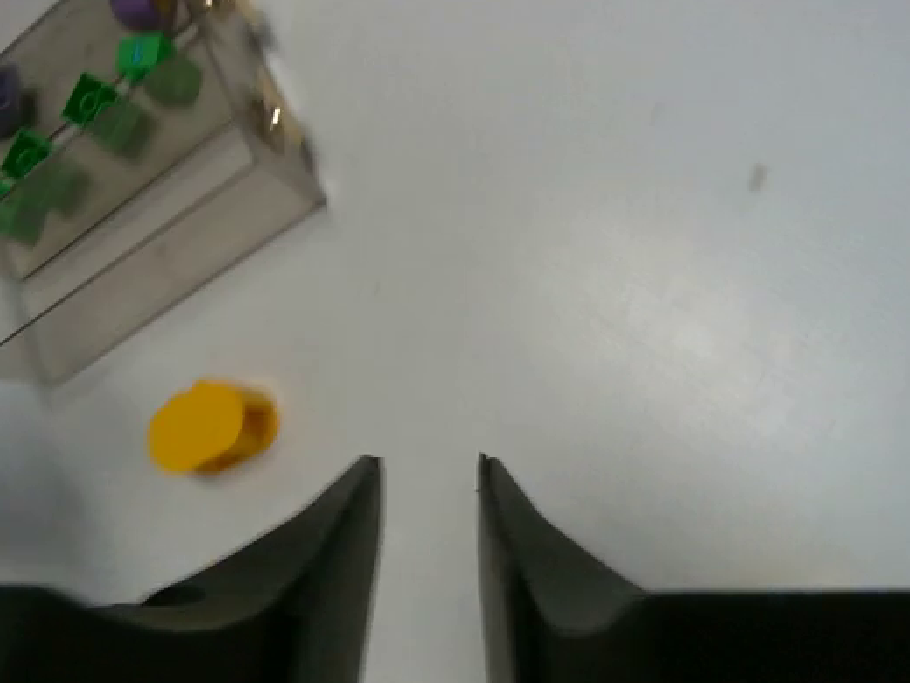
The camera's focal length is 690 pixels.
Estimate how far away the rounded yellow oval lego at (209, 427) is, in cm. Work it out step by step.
Real span ≈ 6.7 cm
Edges: (149, 427), (277, 427)
Apparent span = 277 − 149 = 128 px
Distance from the camera = focal length × real span ÷ apparent span = 690 × 6.7 ÷ 128 = 36.1 cm
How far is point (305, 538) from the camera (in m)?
0.098
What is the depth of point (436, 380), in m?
0.346
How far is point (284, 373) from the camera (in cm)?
37.7
